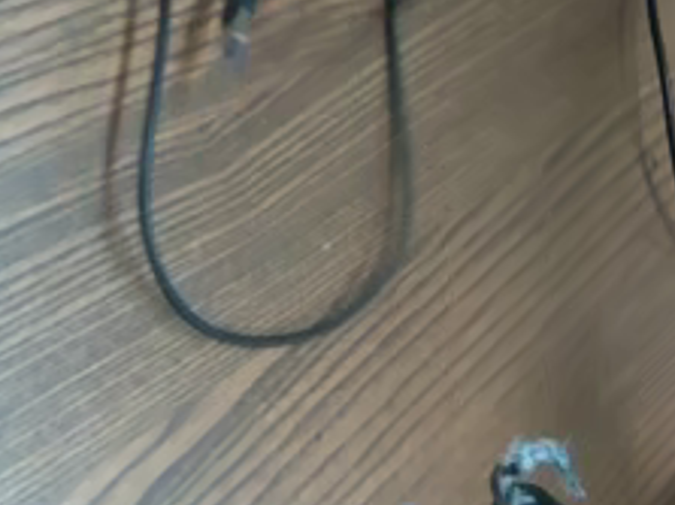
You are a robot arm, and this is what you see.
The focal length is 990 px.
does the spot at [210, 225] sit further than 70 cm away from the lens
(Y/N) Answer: N
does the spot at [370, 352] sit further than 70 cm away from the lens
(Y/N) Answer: N
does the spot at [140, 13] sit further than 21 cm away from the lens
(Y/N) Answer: Y
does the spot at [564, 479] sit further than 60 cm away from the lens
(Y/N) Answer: N
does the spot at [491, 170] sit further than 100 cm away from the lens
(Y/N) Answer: N
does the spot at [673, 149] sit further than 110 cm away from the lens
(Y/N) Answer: N
